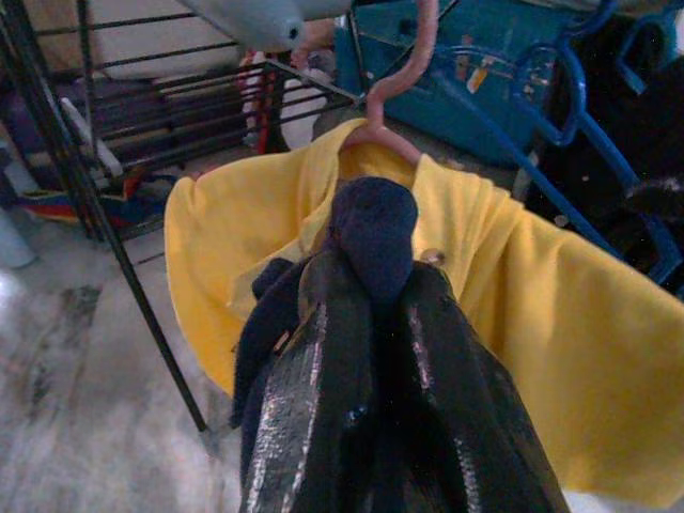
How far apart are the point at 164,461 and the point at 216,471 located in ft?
0.326

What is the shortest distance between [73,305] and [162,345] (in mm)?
503

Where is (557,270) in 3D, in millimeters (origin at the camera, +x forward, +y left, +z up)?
(195, -95, -7)

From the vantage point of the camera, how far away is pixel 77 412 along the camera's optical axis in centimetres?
84.5

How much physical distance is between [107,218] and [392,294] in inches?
26.95

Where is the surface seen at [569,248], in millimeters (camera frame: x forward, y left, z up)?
(194, -99, 3)

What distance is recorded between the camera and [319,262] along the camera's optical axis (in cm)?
8.5

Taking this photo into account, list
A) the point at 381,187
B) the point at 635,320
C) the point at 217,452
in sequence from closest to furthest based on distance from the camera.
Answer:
the point at 381,187 → the point at 635,320 → the point at 217,452

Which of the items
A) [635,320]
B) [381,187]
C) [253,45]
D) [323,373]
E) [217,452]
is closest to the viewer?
[323,373]

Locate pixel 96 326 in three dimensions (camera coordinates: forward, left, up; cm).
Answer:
(100.7, 58.8, -16.9)

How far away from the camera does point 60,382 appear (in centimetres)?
89.4

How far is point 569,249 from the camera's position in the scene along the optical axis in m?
0.194

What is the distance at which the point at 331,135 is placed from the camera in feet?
0.666

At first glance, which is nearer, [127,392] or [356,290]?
[356,290]

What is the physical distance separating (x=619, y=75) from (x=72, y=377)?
1.076 metres

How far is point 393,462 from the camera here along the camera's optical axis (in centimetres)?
6.7

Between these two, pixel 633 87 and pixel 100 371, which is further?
pixel 100 371

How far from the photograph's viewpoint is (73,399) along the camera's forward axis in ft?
2.841

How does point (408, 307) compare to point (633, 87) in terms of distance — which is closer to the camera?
point (408, 307)

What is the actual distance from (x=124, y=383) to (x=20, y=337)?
0.994 ft

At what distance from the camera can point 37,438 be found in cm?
80.7

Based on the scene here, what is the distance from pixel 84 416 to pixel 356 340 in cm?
97.9

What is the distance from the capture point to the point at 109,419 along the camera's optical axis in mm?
836
